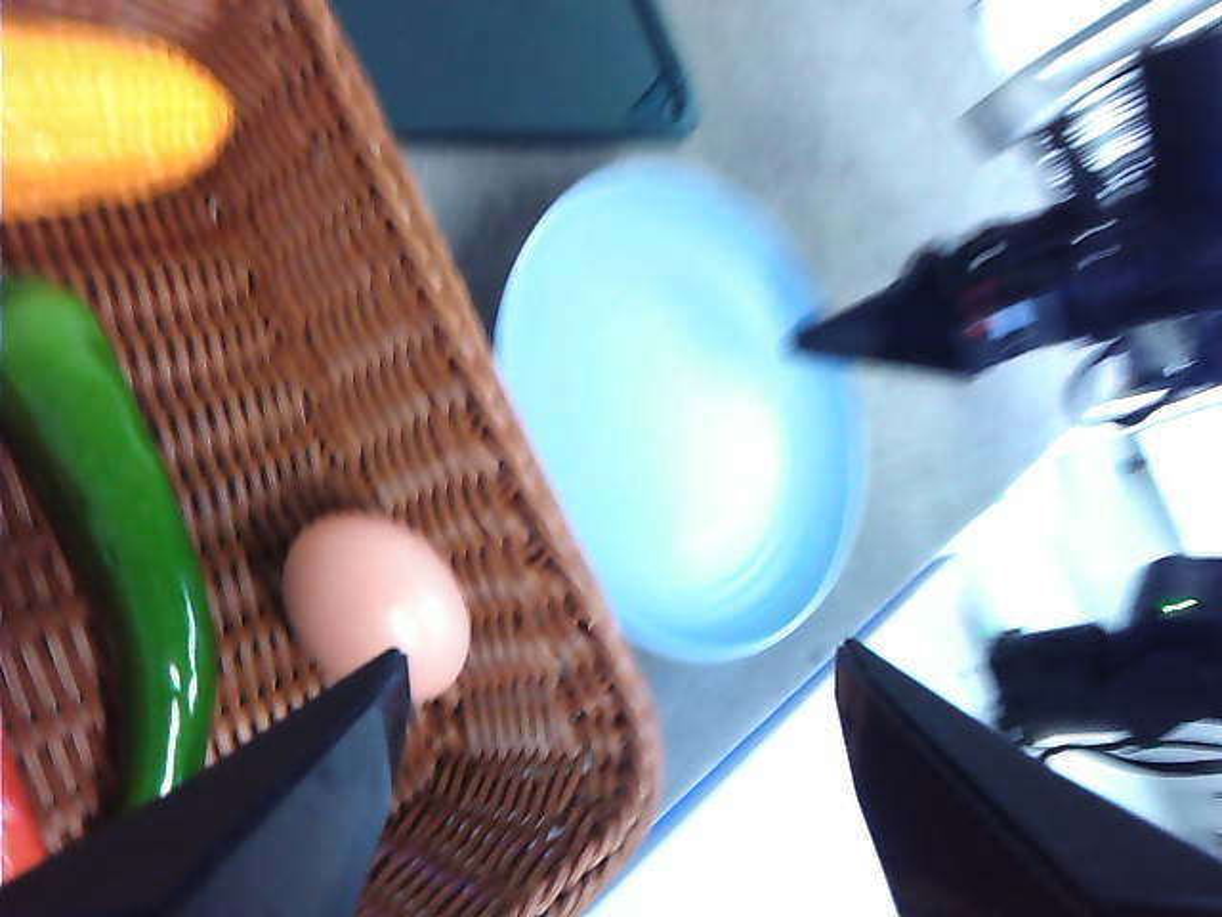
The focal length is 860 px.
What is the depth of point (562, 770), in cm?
26.6
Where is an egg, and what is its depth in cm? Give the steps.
Position in the image: (377, 602)
Opposite edges: (283, 579), (470, 633)
Apparent size = sqrt((470 - 283)^2 + (633 - 579)^2) = 195 px
Physical size ≈ 5.3 cm
Distance = focal length * physical size / apparent size = 860 * 5.3 / 195 = 23.4 cm
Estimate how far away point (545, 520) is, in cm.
26.1
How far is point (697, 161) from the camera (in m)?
0.47
